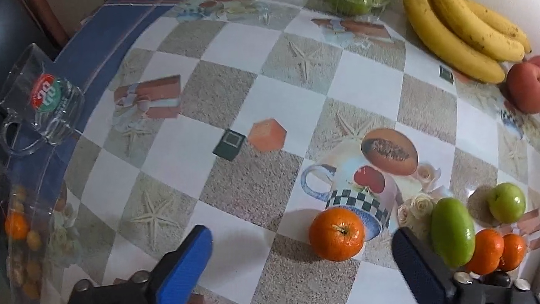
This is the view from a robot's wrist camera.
Query: Would you mind estimating how wide the lone orange is in cm? A rough figure will do. Return JSON.
Result: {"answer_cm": 4}
